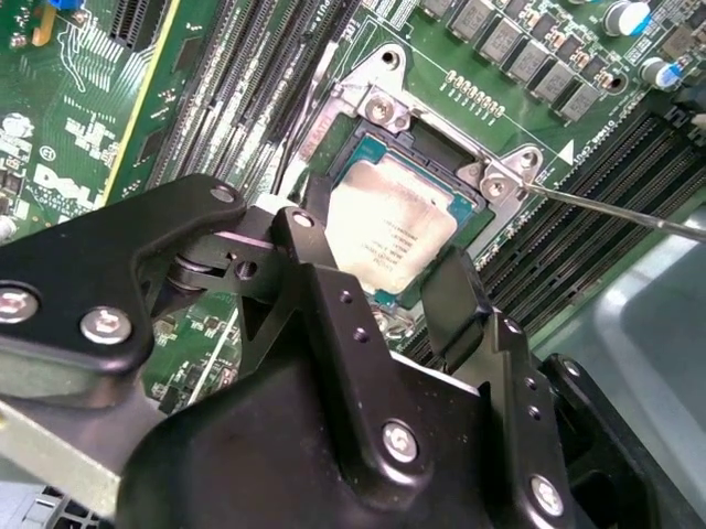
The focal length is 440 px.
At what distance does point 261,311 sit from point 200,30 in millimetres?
77

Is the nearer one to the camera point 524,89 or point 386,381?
point 386,381

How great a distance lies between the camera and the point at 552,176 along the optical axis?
5.83 inches

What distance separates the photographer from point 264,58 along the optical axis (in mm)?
130

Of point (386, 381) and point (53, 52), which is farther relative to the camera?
point (53, 52)

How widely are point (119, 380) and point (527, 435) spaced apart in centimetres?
6.9

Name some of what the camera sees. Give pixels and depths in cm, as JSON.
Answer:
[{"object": "open socket", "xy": [381, 107], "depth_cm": 13.4}, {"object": "cpu", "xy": [392, 226], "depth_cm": 15.2}]

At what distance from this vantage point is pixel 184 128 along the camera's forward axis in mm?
140

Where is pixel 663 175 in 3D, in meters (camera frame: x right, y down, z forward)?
(0.103, -0.028, 0.142)

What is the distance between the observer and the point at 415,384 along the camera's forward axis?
8.7 centimetres

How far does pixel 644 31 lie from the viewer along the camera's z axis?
0.124 m

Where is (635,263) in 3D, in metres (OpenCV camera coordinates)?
(0.109, 0.001, 0.166)

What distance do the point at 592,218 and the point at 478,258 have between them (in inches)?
1.63

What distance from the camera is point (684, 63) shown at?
128mm

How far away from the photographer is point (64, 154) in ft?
0.491

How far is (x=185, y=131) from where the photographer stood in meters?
0.141

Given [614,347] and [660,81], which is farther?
[614,347]

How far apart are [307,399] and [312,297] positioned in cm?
2.2
